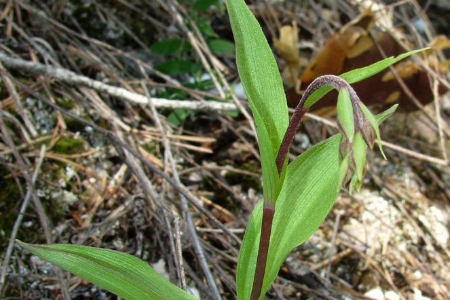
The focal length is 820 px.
Distance (the flower bud at (356,134), the green leaf at (257,76)): 3.7 cm
the green leaf at (257,76) range from camera: 22.6 cm
point (91,190)/point (298,193) closer to camera: Point (298,193)
